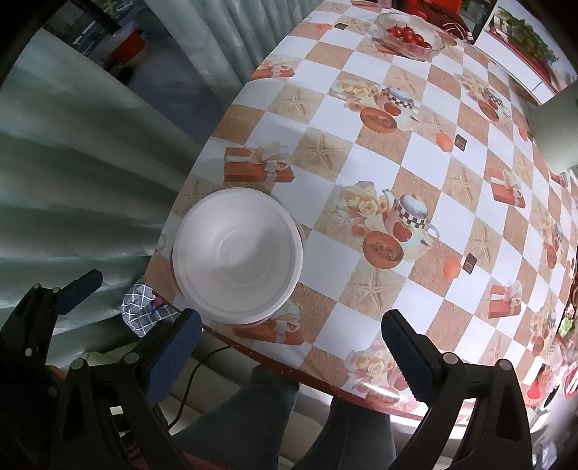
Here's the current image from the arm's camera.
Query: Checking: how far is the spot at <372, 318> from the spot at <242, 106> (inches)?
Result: 13.6 inches
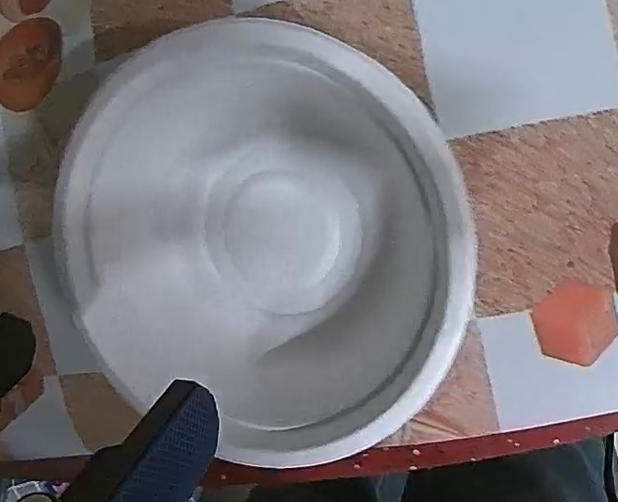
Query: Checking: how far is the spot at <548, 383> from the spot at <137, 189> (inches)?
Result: 6.4 inches
